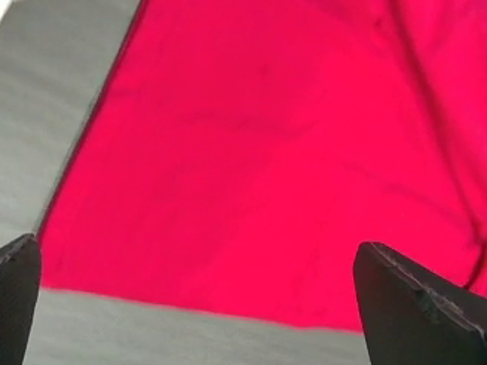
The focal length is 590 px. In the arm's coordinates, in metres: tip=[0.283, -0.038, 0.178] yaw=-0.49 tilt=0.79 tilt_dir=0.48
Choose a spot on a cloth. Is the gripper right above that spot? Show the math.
Cloth: at (321, 89)
Going straight down, the gripper lands at: (41, 141)
Error right in the picture ~ 0.170 m
Error up in the picture ~ 0.017 m
Picture right, in the arm's axes = (cos(yaw), sin(yaw)) = (cos(-0.49), sin(-0.49)) = (0.882, -0.471)
Picture up, in the arm's axes = (-sin(yaw), cos(yaw)) = (0.471, 0.882)
Move = error right * picture right + error up * picture up = 0.170 * (0.882, -0.471) + 0.017 * (0.471, 0.882) = (0.158, -0.065) m
Goal = tip + move = (0.283, -0.038) + (0.158, -0.065) = (0.441, -0.103) m
Distance to move = sqrt(0.158**2 + (-0.065)**2) = 0.171 m
Lined up (within 0.02 m)? 0.171 >= 0.02, so no
